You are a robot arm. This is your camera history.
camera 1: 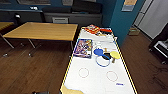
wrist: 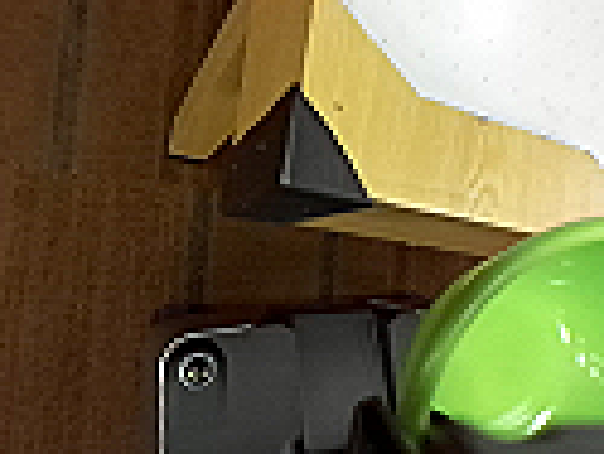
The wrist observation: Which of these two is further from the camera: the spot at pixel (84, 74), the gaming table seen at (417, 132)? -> The spot at pixel (84, 74)
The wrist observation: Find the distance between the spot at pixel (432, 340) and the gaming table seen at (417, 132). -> 0.157 meters
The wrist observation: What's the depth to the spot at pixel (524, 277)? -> 0.155 meters
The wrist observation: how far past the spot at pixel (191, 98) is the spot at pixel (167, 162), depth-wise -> 0.243 meters
